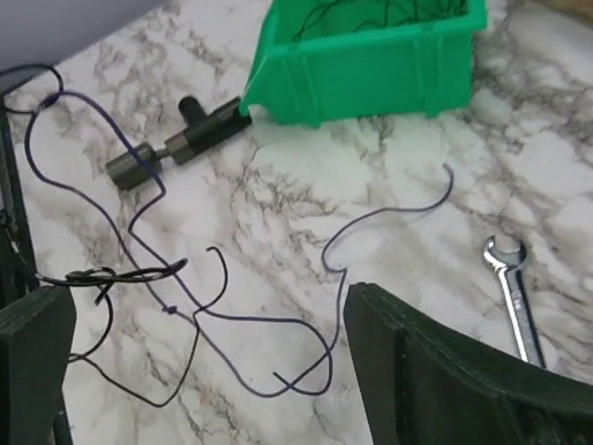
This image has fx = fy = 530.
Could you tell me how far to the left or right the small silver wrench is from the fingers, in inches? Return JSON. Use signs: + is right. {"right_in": 6.7}
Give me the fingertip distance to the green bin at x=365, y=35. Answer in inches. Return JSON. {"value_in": 10.5}
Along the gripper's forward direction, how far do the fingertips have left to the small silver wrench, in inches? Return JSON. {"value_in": 3.9}
